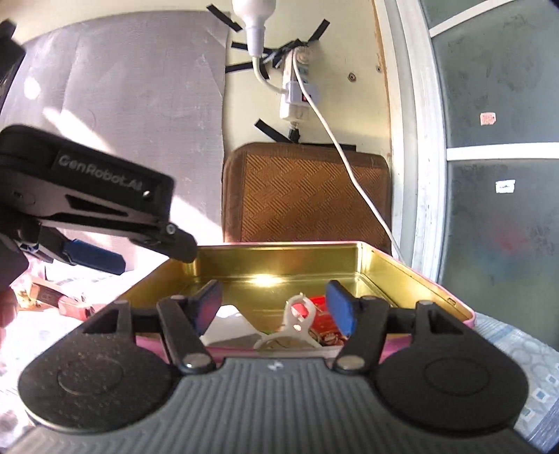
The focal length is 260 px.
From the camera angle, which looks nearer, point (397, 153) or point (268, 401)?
point (268, 401)

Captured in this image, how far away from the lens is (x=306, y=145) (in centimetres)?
45.5

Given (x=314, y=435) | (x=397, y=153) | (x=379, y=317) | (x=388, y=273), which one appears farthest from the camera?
(x=397, y=153)

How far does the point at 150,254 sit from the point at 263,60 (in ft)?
1.35

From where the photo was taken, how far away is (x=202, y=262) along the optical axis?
404 millimetres

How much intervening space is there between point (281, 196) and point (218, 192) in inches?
4.31

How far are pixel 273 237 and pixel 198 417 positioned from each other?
42.6 cm

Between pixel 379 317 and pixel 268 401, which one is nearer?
pixel 268 401

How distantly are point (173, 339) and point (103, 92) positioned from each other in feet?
1.59

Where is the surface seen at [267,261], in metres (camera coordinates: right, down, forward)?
(-0.013, 0.059, 0.410)

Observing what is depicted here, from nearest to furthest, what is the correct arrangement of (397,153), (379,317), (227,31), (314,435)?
(314,435) < (379,317) < (227,31) < (397,153)

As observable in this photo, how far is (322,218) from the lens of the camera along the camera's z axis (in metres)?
0.47

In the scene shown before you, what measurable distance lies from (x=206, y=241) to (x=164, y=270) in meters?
0.16

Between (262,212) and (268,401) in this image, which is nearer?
(268,401)

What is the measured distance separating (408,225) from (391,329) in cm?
48.8

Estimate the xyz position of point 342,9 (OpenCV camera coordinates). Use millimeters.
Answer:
(164, -525, 444)

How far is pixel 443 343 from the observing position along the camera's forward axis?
0.05 meters

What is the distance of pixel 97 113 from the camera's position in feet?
1.15

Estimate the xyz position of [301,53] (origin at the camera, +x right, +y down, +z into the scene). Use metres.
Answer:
(0.047, -0.302, 0.379)

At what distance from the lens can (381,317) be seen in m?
0.08

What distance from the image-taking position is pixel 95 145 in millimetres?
365

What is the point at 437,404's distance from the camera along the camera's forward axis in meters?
0.04

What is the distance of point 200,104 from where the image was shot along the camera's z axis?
406 millimetres
